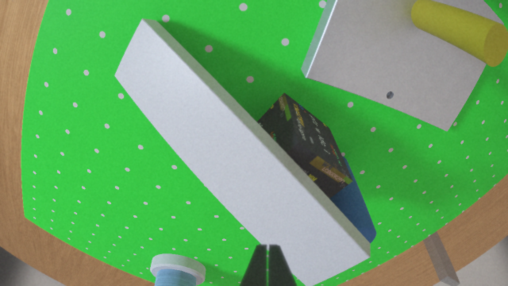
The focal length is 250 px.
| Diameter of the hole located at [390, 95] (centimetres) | 0.6 |
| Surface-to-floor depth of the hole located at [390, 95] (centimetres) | 0.5 |
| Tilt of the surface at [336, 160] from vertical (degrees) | 0 |
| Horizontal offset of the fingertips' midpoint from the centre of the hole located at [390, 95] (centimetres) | 10.0 |
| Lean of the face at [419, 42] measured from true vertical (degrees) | 90 |
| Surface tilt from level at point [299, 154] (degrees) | 0 |
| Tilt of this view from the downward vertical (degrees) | 37 |
